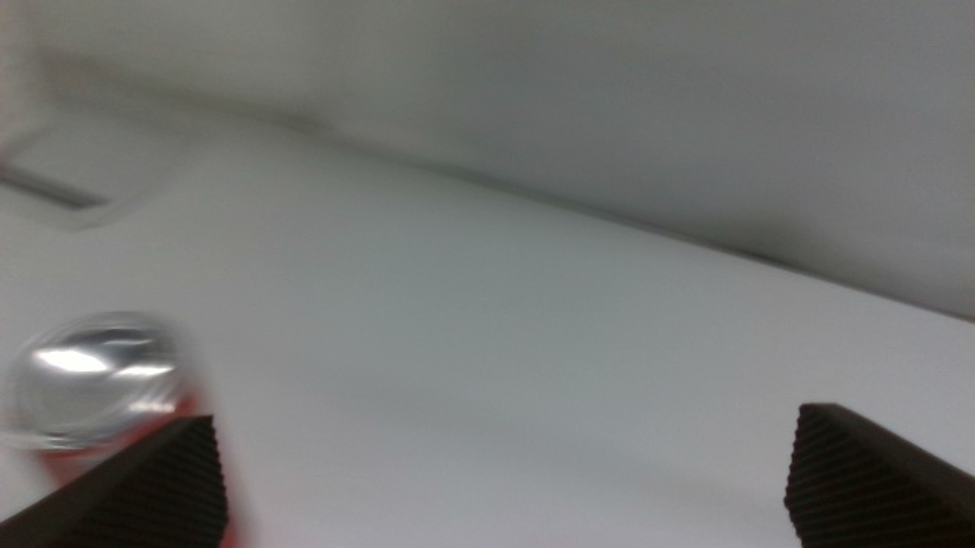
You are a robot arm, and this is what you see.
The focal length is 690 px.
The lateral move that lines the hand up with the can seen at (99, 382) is 13.5 centimeters to the left.
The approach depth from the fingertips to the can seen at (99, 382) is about 10.1 centimeters.
